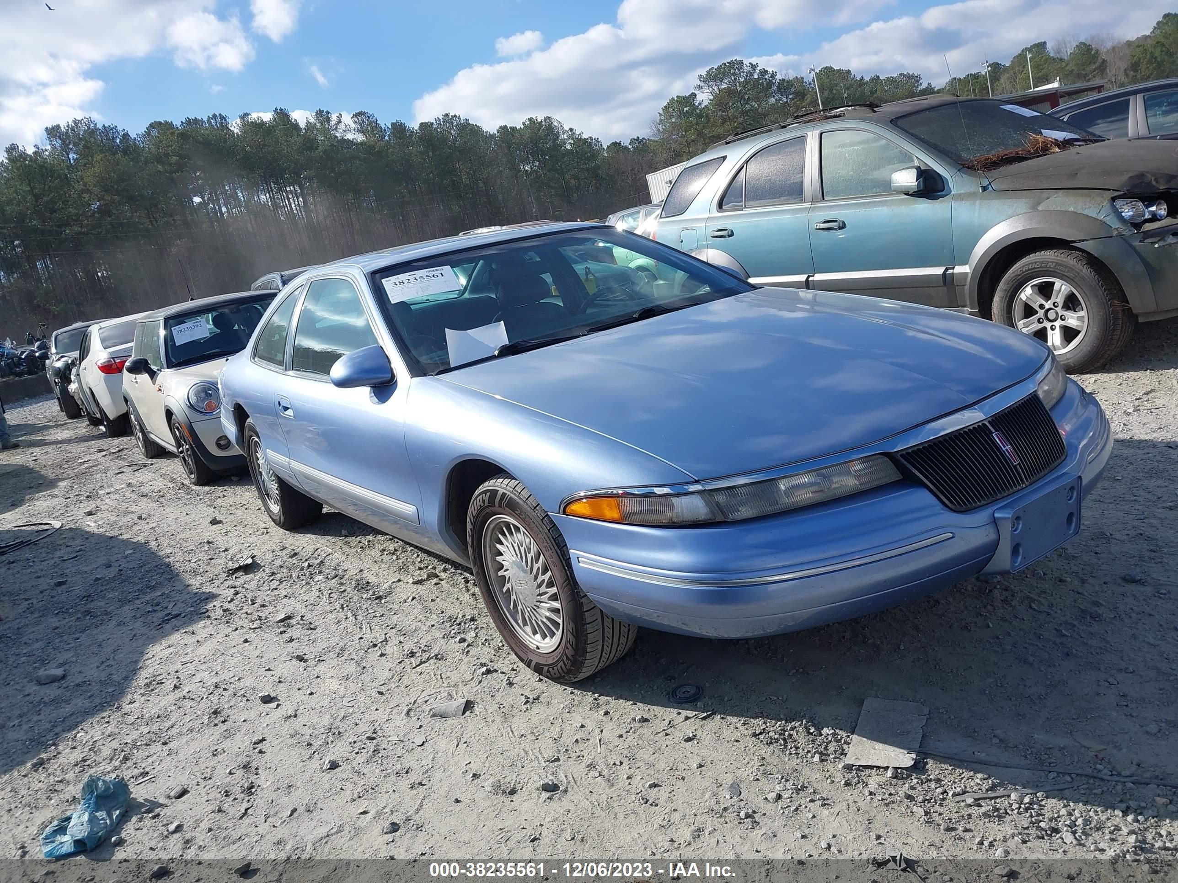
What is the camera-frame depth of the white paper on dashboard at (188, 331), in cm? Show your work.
Opposite edges: (173, 335), (208, 325)
Physical size across the line of sight ~ 32.9 cm
Size in pixels = sqrt((208 - 173)**2 + (335 - 325)**2) = 36 px
Focal length ~ 920 px
Distance = focal length * physical size / size in pixels = 920 * 32.9 / 36 = 840.8 cm
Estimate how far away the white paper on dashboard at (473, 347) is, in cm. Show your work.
Opposite edges: (447, 348), (508, 339)
Physical size across the line of sight ~ 24.7 cm
Size in pixels = sqrt((508 - 447)**2 + (348 - 339)**2) = 62 px
Distance = focal length * physical size / size in pixels = 920 * 24.7 / 62 = 366.5 cm
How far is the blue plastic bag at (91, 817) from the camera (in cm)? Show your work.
Opposite edges: (121, 778), (56, 858)
Physical size across the line of sight ~ 32.6 cm
Size in pixels = sqrt((121 - 56)**2 + (858 - 778)**2) = 103 px
Distance = focal length * physical size / size in pixels = 920 * 32.6 / 103 = 291.2 cm
